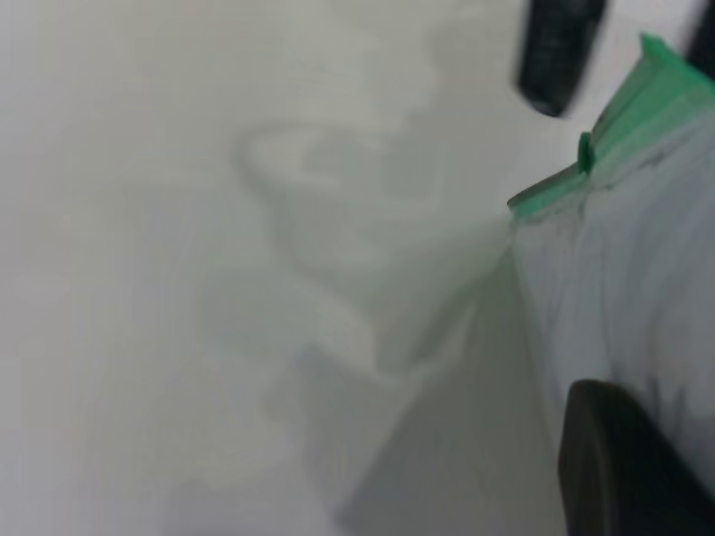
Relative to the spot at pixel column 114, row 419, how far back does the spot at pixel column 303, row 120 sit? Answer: 3.4 inches
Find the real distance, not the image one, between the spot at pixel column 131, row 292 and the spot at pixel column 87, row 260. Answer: 0.8 inches
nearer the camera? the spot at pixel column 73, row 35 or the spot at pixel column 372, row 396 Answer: the spot at pixel column 372, row 396
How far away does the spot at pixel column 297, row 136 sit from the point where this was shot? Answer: 11.2 inches
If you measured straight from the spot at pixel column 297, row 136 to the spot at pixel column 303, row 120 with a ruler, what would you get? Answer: 0.4 inches
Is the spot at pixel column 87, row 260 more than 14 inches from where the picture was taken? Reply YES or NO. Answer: NO
